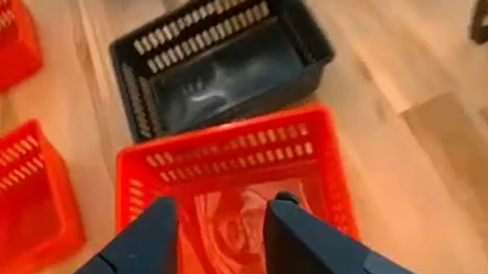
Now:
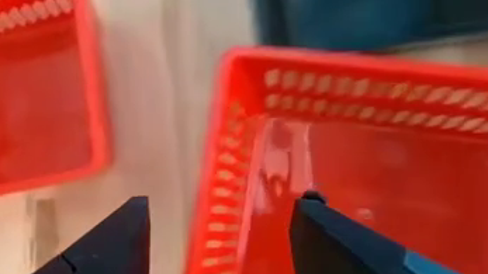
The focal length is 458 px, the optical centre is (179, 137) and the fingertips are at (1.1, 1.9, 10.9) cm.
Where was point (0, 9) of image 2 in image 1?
[8, 171]
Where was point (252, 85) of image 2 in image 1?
[142, 168]
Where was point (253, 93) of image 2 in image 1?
[148, 173]
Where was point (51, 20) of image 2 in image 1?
[38, 171]
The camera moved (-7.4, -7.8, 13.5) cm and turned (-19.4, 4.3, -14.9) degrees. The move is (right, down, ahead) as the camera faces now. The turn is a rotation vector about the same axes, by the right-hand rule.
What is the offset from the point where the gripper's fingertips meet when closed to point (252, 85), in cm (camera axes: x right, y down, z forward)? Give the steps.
Match in image 1: (142, 168)
Lens distortion: small
Without the rotation = (142, 168) rotated by (19.4, -4.3, 14.9) degrees = (119, -5)
Parallax in x = 119 - 252 = -133 px
Pixels from centre = 119 - 179 = -60 px
Depth = (focal length * move right - pixels from centre * move ahead) / parallax = (458 * (-7.4) - (-60) * 13.5) / (-133) = (-3389.2 - (-810)) / (-133) = -2579.2 / (-133) = 19.4 cm
Right of the camera = (x - centre x) * depth / focal length = (252 - 179) * 19.4 / 458 = 3.1 cm
Down from the camera = (y - centre y) * depth / focal length = (85 - 137) * 19.4 / 458 = -2.2 cm
Offset = (right, down, depth) - fingertips = (3.1, -2.2, 19.4) - (1.1, 1.9, 10.9) = (2.0, -4.1, 8.5) cm
If I closed now, would that point be between the fingertips? no
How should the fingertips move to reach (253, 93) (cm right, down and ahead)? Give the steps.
Match in image 1: (148, 173)
Lens distortion: small
Without the rotation = (148, 173) rotated by (19.4, -4.3, 14.9) degrees = (124, 2)
Parallax in x = 124 - 253 = -129 px
Pixels from centre = 124 - 179 = -55 px
Depth = (focal length * move right - pixels from centre * move ahead) / parallax = (458 * (-7.4) - (-55) * 13.5) / (-129) = (-3389.2 - (-742.5)) / (-129) = -2646.7 / (-129) = 20.5 cm
Right of the camera = (x - centre x) * depth / focal length = (253 - 179) * 20.5 / 458 = 3.3 cm
Down from the camera = (y - centre y) * depth / focal length = (93 - 137) * 20.5 / 458 = -2.0 cm
Offset = (right, down, depth) - fingertips = (3.3, -2.0, 20.5) - (1.1, 1.9, 10.9) = (2.2, -3.9, 9.6) cm
If I closed now, would that point be between the fingertips? no
